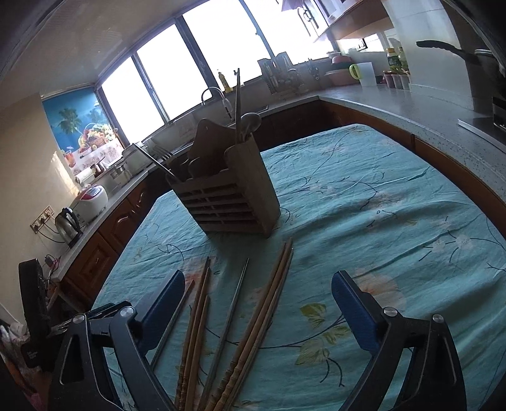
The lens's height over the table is 18.4 centimeters.
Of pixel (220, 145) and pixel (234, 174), pixel (220, 145) is higher.
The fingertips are 8.5 centimeters off the table.
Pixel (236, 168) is 11.0 centimeters above the table.
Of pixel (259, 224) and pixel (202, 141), pixel (202, 141) is higher.
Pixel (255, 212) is 4.4 centimeters above the table.
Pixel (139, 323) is 13.6 centimeters above the table.
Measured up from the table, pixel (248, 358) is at 0.0 centimeters.
